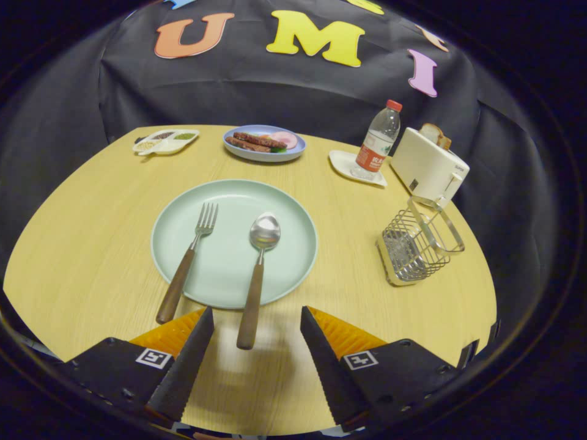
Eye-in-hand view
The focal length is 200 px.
How far off is the fork located at (178, 280) from whoever took this picture?
Options: 21 mm | 40 mm | 150 mm | 78 mm
Answer:
150 mm
Range to the small divided tray located at (165, 141)?
Options: 206 mm | 787 mm | 403 mm | 105 mm
Answer:
403 mm
Who's farther from the camera here, the plastic bottle located at (378, 143) or the pale green plate located at (287, 211)?
Options: the pale green plate | the plastic bottle
Answer:
the plastic bottle
Which one's nearer, the small white dish located at (345, 163) or the spoon located at (256, 274)?
Options: the spoon | the small white dish
Answer:
the spoon
550 mm — is the point at (291, 216) closer than that to the camera?
Options: Yes | No
Answer:
Yes
the depth at the point at (402, 118)?
Options: 2938 mm | 1350 mm | 620 mm
Answer:
620 mm
Which would the camera see as farther away: the point at (238, 280) or the point at (126, 145)?
Options: the point at (238, 280) | the point at (126, 145)
Answer:
the point at (126, 145)
What depth would a depth sensor at the camera report for the point at (303, 227)?
Options: 271 mm | 589 mm | 1279 mm | 125 mm
Answer:
271 mm
